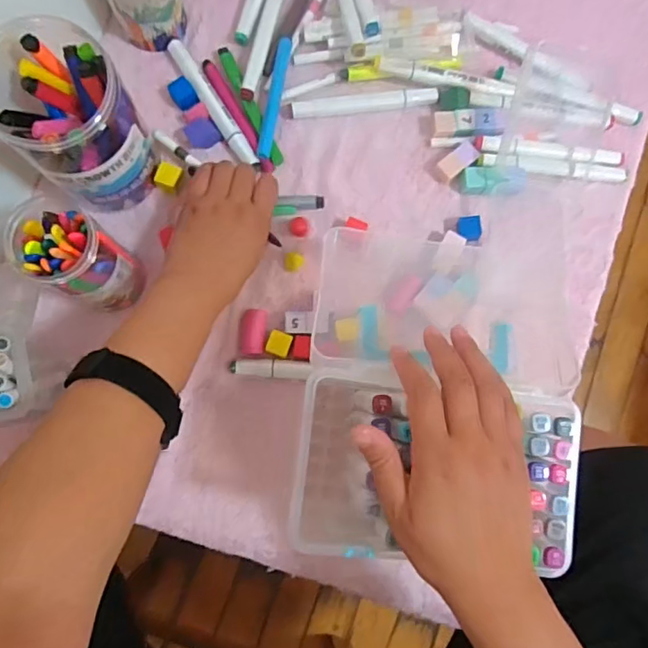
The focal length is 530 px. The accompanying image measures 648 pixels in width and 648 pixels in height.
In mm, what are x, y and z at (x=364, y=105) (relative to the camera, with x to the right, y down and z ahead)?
(41, -219, 538)

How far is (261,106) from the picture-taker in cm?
52.5

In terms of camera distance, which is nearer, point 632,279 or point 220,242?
point 220,242

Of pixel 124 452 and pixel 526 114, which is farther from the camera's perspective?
pixel 526 114

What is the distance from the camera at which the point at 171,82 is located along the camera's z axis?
0.52 metres

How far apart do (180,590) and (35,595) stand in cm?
78.4

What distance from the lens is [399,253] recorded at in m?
0.51

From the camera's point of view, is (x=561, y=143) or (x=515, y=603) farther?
(x=561, y=143)

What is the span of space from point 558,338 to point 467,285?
0.10 metres

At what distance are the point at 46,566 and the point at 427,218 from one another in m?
0.42

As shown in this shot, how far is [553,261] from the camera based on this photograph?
0.52m

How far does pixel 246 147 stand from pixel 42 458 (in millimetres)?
336

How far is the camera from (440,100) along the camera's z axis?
531 mm

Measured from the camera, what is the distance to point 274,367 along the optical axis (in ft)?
1.59

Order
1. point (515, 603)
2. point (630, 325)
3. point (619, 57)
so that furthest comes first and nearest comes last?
point (630, 325)
point (619, 57)
point (515, 603)

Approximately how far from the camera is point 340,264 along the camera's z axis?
0.48 m

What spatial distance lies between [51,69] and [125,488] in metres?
0.33

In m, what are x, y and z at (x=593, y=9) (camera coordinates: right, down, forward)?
(0.290, -0.338, 0.574)

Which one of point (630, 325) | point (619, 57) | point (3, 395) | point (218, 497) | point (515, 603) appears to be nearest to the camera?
point (515, 603)

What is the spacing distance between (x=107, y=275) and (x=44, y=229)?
55 millimetres

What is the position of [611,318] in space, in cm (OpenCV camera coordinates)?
(54.9, -1.0, 100.6)

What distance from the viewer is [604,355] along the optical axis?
1004 mm

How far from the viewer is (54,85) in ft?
1.40
